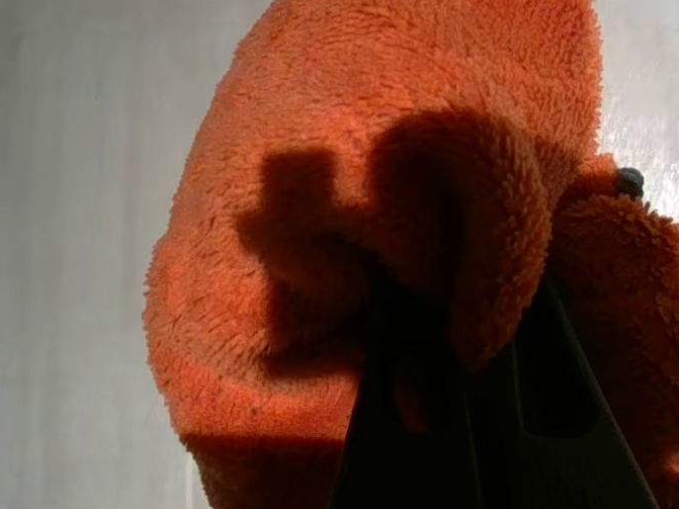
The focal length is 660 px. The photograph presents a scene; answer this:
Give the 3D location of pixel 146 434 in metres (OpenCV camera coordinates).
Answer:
(-0.043, 0.040, 0.152)

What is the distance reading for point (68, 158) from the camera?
162 millimetres

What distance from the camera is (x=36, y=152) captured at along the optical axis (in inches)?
6.49

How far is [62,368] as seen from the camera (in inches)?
6.26

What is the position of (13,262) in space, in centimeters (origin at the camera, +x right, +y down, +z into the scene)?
(-7.7, 0.2, 16.5)

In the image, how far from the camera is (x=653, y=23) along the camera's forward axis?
0.13 meters

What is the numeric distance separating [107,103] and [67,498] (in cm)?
9.2

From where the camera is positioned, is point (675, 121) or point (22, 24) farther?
point (22, 24)

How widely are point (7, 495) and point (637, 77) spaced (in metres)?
0.17

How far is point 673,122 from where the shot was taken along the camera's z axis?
0.407 feet

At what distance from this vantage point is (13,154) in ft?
0.55

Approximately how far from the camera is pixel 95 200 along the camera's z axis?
0.523ft

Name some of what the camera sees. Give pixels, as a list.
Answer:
- orange-red cloth [401, 223]

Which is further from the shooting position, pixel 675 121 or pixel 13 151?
pixel 13 151

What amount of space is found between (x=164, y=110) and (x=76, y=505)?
0.09 m

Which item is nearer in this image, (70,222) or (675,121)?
(675,121)

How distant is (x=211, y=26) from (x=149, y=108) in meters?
0.02

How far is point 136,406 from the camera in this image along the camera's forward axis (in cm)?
15.3
